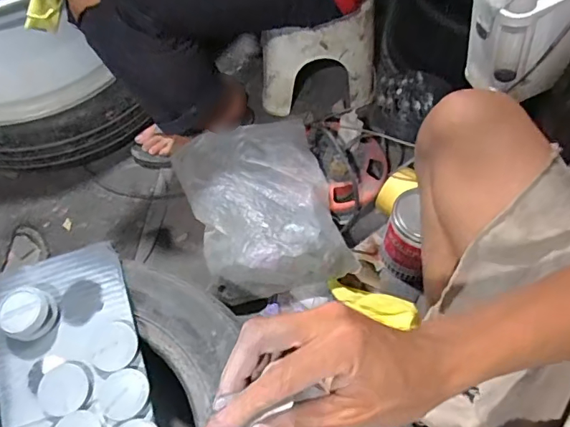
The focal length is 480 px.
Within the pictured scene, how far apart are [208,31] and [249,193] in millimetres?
286

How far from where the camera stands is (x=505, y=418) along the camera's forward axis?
1.269 feet

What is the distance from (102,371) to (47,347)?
0.079m

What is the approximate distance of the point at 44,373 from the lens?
1.925 ft

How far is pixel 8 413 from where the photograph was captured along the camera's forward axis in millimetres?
573

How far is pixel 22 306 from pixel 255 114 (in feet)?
2.057

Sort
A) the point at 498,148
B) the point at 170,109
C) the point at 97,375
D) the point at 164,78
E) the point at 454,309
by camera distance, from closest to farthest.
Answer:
the point at 498,148 < the point at 454,309 < the point at 97,375 < the point at 164,78 < the point at 170,109

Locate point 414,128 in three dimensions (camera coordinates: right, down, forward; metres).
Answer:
(0.242, -0.160, 0.905)

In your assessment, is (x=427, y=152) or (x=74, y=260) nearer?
(x=427, y=152)

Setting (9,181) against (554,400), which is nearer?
(554,400)

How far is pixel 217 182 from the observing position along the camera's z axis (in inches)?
32.04

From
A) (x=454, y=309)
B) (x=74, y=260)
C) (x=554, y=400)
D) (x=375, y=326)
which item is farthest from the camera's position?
(x=74, y=260)

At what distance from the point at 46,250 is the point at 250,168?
401mm

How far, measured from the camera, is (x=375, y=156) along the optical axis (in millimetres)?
872

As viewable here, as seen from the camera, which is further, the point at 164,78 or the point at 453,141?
the point at 164,78

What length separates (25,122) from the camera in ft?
2.854

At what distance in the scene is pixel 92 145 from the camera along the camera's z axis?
0.933 m

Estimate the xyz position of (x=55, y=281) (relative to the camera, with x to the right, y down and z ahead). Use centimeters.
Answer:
(-30.0, 8.9, 63.0)

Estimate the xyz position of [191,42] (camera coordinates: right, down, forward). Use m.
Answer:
(-0.138, -0.253, 0.712)

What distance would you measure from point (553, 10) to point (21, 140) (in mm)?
860

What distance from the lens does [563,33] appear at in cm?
58.7

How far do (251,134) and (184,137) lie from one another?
203mm

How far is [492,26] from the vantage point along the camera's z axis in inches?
22.95
